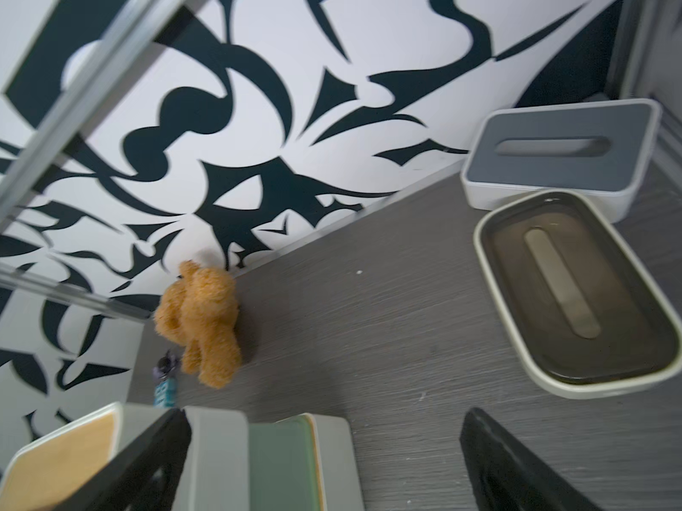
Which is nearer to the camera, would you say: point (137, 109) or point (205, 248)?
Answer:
Point (137, 109).
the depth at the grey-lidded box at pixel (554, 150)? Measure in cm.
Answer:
37.1 centimeters.
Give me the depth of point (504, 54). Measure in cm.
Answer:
39.1 centimeters.
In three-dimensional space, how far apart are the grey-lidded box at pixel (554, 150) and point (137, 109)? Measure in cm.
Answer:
56.3 centimeters.
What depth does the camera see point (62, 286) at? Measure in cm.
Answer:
72.5 centimeters.
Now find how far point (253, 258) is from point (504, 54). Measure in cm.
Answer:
59.7 centimeters.
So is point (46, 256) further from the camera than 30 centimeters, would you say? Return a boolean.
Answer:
True
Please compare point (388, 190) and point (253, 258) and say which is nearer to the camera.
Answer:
Point (388, 190).
